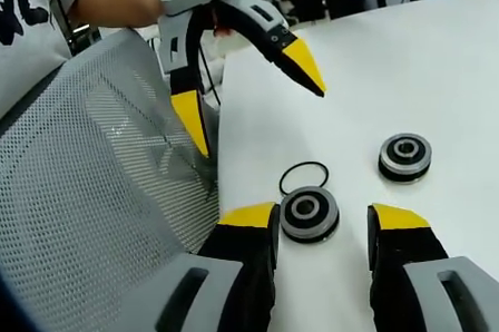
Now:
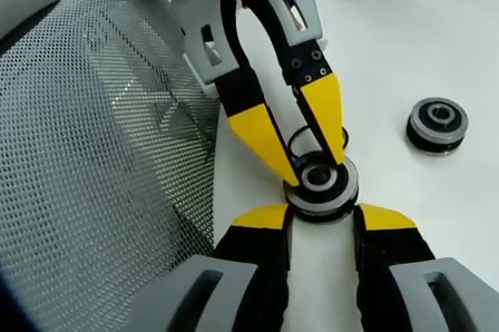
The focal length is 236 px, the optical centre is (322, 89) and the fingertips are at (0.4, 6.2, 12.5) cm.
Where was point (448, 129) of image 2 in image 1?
[413, 161]
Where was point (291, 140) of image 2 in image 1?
[282, 179]
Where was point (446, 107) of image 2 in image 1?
[410, 142]
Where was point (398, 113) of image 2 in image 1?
[370, 148]
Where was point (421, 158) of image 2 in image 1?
[393, 187]
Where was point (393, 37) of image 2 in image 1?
[367, 73]
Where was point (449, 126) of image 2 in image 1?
[414, 158]
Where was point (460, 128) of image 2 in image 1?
[425, 158]
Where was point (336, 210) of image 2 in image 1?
[320, 234]
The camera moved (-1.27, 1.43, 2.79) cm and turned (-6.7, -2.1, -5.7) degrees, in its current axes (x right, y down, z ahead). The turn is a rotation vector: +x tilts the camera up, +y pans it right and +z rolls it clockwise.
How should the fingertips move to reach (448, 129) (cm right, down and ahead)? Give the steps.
In image 1: (413, 161)
Lens distortion: too large to triangulate
Depth by eye ≈ 13.6 cm
Right of the camera ≈ 8.1 cm
Down from the camera ≈ 2.6 cm
From the fingertips = (right, down, depth) − fingertips = (8.1, 2.6, 13.6) − (0.4, 6.2, 12.5) = (7.7, -3.6, 1.1) cm
Would the fingertips close on that exact spot? no
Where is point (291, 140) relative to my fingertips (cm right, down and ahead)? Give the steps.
In image 1: (282, 179)
Lens distortion: small
Without the rotation = (282, 179) rotated by (6.7, 2.1, 5.7) degrees = (285, 144)
Shift in x = 285 − 291 = -6 px, too small to triangulate
Depth by eye ≈ 17.2 cm
Right of the camera ≈ -2.4 cm
Down from the camera ≈ 3.8 cm
From the fingertips = (right, down, depth) − fingertips = (-2.4, 3.8, 17.2) − (0.4, 6.2, 12.5) = (-2.8, -2.4, 4.7) cm
Would the fingertips close on that exact spot? no
